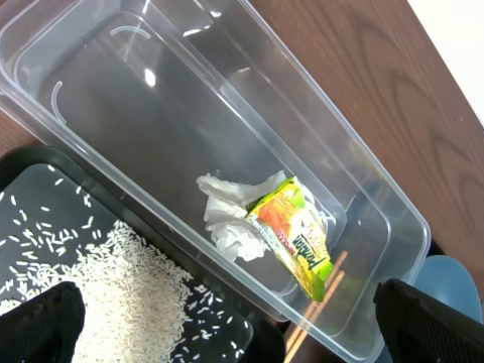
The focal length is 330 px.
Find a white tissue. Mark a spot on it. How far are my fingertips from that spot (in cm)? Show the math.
Where the fingertips would meet: pixel (224, 298), depth: about 9.5 cm
White tissue: pixel (239, 243), depth: about 26.5 cm
Forward = object depth - fingertip depth = 26.5 - 9.5 = 17.0 cm
Right of the fingertips: about 1.1 cm
Down from the fingertips: about 1.6 cm
Total distance = sqrt(forward^2 + right^2 + down^2) = sqrt(17.0^2 + 1.1^2 + 1.6^2) = 17.1 cm
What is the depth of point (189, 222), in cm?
28.4
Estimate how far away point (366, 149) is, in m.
0.246
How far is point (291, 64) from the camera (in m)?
0.216
